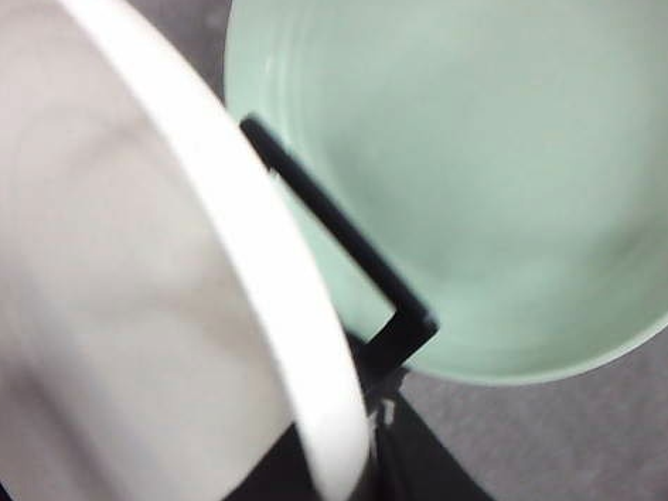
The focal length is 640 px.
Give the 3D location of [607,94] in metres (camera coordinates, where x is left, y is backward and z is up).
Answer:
(-0.092, -0.215, 0.053)

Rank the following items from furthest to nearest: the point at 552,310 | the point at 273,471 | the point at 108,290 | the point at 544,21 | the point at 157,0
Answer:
1. the point at 157,0
2. the point at 552,310
3. the point at 544,21
4. the point at 108,290
5. the point at 273,471

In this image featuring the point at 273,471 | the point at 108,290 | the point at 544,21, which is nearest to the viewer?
the point at 273,471

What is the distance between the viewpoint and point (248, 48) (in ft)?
0.891

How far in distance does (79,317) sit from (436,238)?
145mm

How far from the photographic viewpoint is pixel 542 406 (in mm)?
296

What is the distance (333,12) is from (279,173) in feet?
0.247

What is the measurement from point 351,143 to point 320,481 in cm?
21.5

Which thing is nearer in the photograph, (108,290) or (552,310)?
(108,290)

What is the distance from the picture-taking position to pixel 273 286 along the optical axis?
83 millimetres

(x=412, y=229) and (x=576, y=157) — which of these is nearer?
(x=576, y=157)

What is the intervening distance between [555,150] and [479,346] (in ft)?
0.269

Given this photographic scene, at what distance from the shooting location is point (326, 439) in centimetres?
8.6

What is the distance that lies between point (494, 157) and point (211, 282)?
0.145 m

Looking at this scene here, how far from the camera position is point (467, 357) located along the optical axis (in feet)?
0.846

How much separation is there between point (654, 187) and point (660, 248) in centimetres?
2.0

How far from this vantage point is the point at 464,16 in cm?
23.7

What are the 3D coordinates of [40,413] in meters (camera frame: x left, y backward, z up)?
(0.098, -0.219, -0.055)

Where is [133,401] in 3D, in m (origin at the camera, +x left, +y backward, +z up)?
(0.056, -0.181, -0.042)

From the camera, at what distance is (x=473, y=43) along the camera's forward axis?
0.239m

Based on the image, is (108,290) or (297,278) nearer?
(297,278)

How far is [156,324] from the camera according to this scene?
0.163 m

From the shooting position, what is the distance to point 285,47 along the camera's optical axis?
0.276 metres
